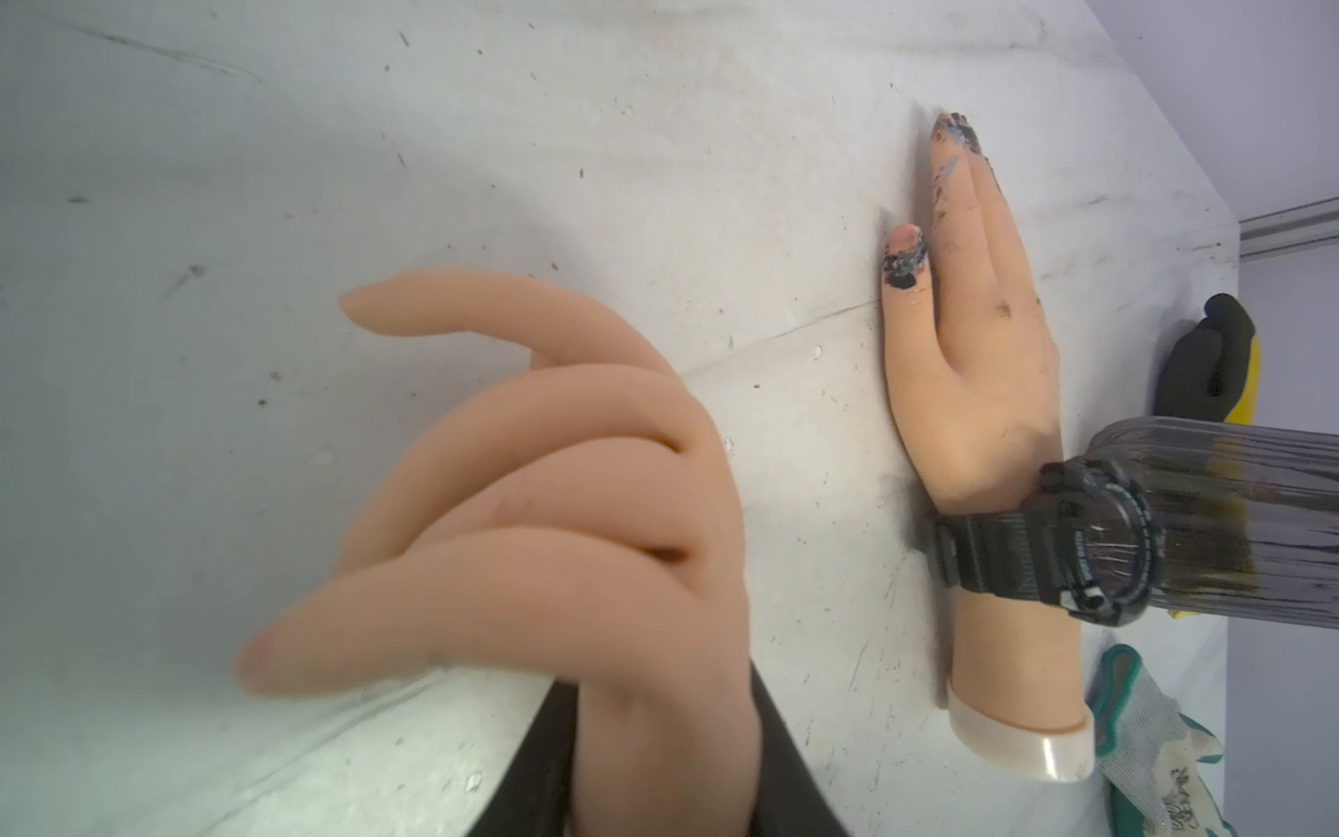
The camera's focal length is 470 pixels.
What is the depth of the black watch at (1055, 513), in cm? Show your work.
Physical size ≈ 4.8 cm
Edges: (1033, 600), (1069, 460)
Apparent size = √((1069 - 1033)² + (600 - 460)²) = 145 px
Distance = focal length · physical size / apparent size = 470 · 4.8 / 145 = 15.6 cm
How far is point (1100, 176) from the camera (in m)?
0.307
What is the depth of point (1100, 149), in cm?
30.8
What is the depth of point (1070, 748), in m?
0.173
